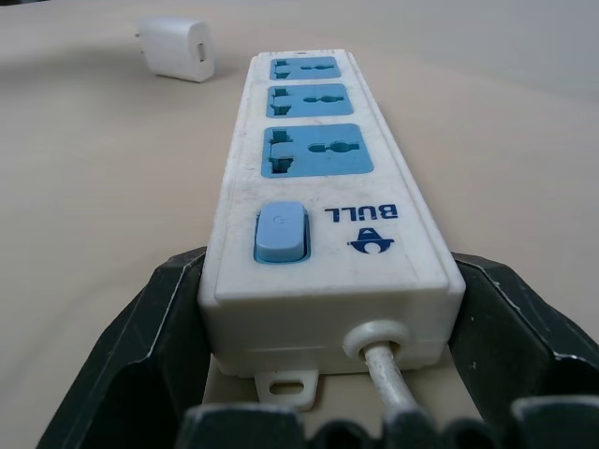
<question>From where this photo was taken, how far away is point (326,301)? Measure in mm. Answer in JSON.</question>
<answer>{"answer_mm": 73}</answer>
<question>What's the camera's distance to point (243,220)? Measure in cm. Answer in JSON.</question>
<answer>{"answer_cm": 8.9}</answer>
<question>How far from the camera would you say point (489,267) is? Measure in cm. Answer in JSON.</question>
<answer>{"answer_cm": 7.4}</answer>
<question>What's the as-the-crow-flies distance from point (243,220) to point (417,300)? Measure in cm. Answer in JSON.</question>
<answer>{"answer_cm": 4.3}</answer>
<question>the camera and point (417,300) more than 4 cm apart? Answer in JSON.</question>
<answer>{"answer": true}</answer>
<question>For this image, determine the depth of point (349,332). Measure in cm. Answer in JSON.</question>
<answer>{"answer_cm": 8.0}</answer>
